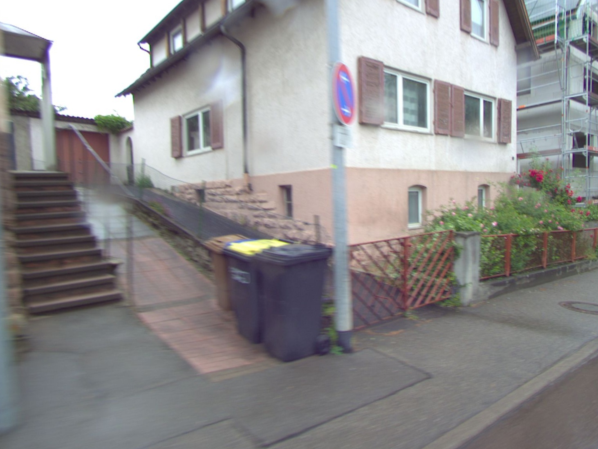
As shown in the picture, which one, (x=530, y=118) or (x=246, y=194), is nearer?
(x=246, y=194)

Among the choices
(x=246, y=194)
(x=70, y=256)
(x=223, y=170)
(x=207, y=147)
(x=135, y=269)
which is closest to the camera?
(x=70, y=256)

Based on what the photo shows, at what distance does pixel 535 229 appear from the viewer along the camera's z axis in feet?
25.1

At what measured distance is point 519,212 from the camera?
26.9 feet

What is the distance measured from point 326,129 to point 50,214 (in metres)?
4.97

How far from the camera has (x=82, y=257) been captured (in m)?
5.92

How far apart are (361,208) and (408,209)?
154 cm

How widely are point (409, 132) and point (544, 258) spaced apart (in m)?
3.83

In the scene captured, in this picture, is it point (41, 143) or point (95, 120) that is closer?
point (41, 143)

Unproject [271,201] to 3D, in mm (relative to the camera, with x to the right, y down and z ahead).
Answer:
(-634, -514, 9510)

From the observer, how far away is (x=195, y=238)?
28.4 ft

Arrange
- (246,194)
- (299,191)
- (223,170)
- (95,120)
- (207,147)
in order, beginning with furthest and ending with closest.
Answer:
(95,120)
(207,147)
(223,170)
(246,194)
(299,191)

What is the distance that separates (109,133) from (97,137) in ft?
1.72

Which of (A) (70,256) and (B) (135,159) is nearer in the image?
(A) (70,256)

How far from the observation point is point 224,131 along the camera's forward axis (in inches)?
432

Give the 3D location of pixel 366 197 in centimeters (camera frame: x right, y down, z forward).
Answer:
(137, -53, 825)

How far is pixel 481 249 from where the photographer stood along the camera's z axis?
20.6ft

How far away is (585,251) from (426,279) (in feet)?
21.6

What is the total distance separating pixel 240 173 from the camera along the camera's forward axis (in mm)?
10484

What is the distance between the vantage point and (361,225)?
8.18 meters

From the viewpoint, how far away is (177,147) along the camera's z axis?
1312 cm

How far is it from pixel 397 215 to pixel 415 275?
8.94 feet

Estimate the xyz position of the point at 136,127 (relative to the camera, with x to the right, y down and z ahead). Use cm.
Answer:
(-648, -370, 1630)
